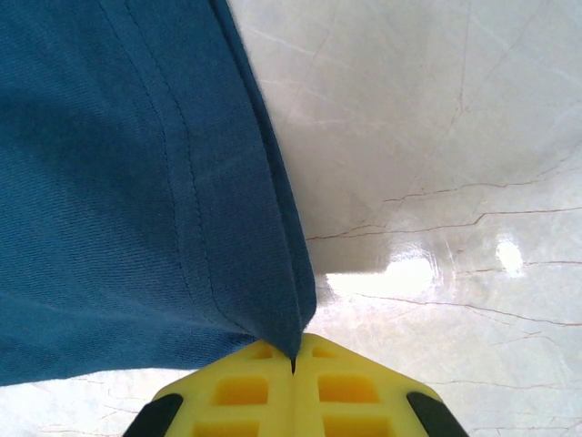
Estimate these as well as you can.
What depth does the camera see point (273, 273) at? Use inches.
3.8 inches.
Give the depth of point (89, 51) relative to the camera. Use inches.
3.7 inches.
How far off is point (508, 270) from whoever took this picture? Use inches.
3.9 inches.
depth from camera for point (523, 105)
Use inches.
3.2 inches.
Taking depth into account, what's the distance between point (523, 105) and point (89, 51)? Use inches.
4.3 inches.
